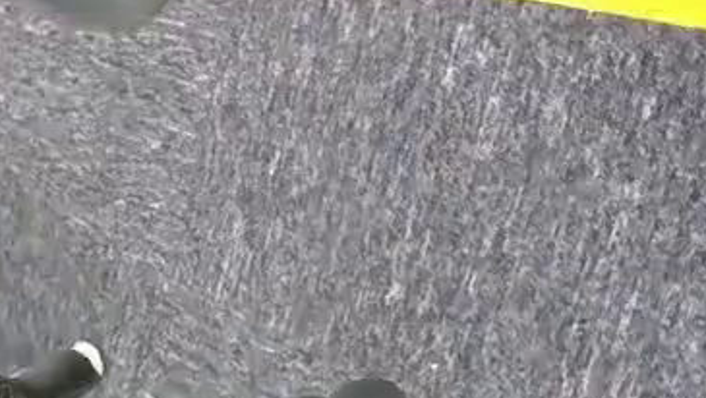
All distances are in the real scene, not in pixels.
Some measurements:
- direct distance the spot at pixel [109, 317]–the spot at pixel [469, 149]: 17.0 in.
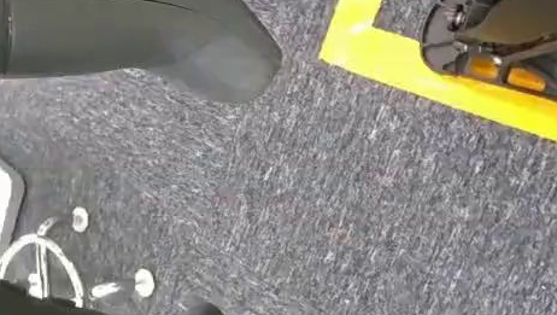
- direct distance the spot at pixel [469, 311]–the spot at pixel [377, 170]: 8.3 in.
